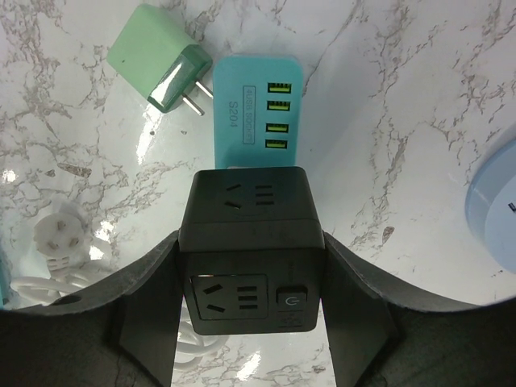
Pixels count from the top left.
Query: To approach the black cube socket adapter from the side away from the plug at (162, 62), do I come in from the left or right, in the camera view?
Result: Right
Query: On which side of the plug, right or left as the camera sees it, should a brace go so it doesn't tip when the gripper pushes it sideways?
Result: Left
